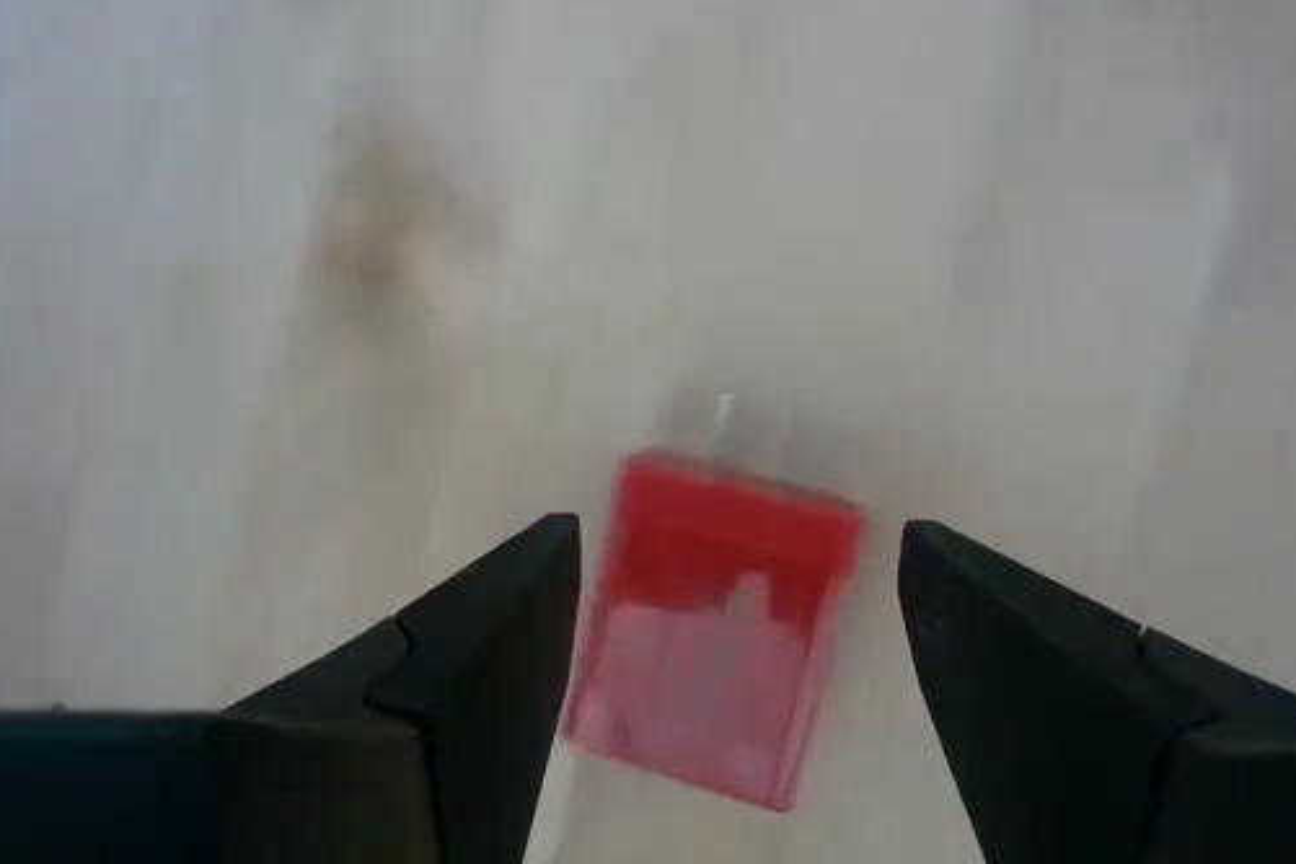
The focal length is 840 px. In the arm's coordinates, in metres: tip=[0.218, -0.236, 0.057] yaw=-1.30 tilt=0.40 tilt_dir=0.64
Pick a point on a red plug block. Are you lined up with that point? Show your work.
Red plug block: at (730, 544)
Spot straight below the gripper: (751, 517)
Offset right in the picture ≈ -0.004 m
Offset up in the picture ≈ -0.005 m
Picture right, in the arm's axes = (cos(yaw), sin(yaw)) = (cos(-1.30), sin(-1.30)) = (0.267, -0.964)
Picture up, in the arm's axes = (-sin(yaw), cos(yaw)) = (0.964, 0.267)
Move = offset right · picture right + offset up · picture up = -0.004 · (0.267, -0.964) + (-0.005) · (0.964, 0.267) = (-0.006, 0.003) m
Target = tip + move = (0.218, -0.236) + (-0.006, 0.003) = (0.212, -0.233) m
Distance to move = √((-0.006)² + 0.003²) = 0.007 m
Lined up (within 0.02 m)? 0.007 < 0.02, so yes
